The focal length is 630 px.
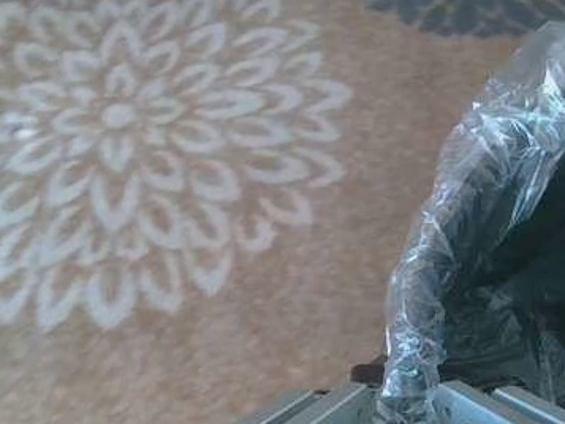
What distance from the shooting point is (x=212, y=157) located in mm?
603

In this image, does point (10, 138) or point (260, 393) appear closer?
point (260, 393)

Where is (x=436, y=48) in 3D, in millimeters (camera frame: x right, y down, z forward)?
(166, -177, 665)

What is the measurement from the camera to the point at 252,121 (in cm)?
62.4

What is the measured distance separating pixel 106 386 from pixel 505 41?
1.725 feet

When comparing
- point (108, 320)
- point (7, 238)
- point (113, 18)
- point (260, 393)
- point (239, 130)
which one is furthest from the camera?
point (113, 18)

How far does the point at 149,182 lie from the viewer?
59.1 centimetres

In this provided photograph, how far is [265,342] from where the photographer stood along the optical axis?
0.504m

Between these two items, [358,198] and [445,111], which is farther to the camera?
[445,111]

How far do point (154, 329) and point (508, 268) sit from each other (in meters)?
0.375

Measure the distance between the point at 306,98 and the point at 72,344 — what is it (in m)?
0.315

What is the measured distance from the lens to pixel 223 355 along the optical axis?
1.643 feet

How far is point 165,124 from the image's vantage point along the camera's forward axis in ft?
2.056

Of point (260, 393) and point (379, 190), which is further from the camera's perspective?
point (379, 190)

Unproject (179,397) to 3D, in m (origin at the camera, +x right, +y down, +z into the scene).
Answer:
(-0.078, 0.142, 0.485)

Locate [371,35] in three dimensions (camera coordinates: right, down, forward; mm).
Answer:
(97, -192, 677)

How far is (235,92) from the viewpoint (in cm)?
64.4

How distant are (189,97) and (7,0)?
25.1 centimetres

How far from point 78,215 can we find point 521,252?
1.515 ft

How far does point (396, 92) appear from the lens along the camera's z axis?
634 mm

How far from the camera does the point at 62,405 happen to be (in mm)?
489

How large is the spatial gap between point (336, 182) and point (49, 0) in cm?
39.3

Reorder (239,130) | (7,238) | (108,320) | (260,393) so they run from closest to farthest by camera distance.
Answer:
1. (260,393)
2. (108,320)
3. (7,238)
4. (239,130)
